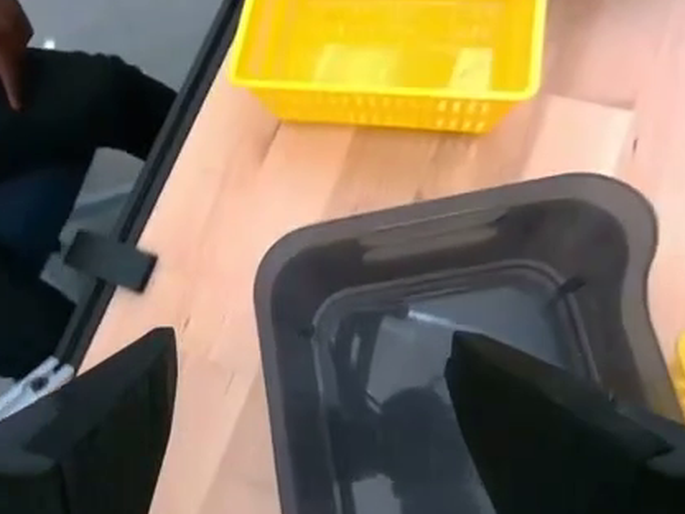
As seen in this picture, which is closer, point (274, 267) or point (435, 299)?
point (274, 267)

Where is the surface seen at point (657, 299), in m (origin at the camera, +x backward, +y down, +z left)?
(-0.282, 0.020, -0.151)

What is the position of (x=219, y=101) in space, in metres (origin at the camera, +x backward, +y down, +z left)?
(-0.337, -0.101, 0.080)

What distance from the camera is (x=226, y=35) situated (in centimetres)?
35.1

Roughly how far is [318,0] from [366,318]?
21.0 centimetres

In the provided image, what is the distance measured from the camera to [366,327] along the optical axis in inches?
11.13

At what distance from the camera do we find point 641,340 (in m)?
0.209

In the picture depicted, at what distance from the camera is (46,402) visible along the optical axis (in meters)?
0.066

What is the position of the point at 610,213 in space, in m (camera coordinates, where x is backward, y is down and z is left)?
(-0.211, -0.016, -0.097)

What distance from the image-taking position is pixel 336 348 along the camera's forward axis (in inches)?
11.07

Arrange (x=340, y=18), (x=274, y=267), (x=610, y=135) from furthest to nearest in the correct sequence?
(x=340, y=18), (x=610, y=135), (x=274, y=267)

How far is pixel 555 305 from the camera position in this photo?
0.907 feet

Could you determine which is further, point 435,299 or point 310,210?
point 310,210

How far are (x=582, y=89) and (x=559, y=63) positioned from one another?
20 mm

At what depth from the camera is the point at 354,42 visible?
1.104 ft

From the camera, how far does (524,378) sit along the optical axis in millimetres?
86

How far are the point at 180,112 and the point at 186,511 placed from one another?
0.241 metres

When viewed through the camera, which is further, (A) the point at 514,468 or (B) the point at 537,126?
(B) the point at 537,126

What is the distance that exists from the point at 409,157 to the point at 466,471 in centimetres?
16.8

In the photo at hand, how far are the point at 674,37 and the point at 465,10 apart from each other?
0.111m

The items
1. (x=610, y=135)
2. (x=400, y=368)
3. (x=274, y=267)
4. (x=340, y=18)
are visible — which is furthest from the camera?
(x=340, y=18)

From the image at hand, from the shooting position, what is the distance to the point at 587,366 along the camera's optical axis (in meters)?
0.262

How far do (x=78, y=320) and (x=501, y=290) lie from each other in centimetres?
24.2
